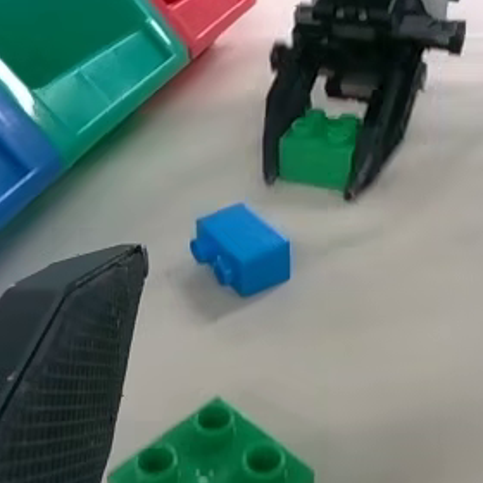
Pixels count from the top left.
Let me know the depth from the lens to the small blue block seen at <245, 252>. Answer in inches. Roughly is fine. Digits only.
9
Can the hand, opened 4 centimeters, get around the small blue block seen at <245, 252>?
yes
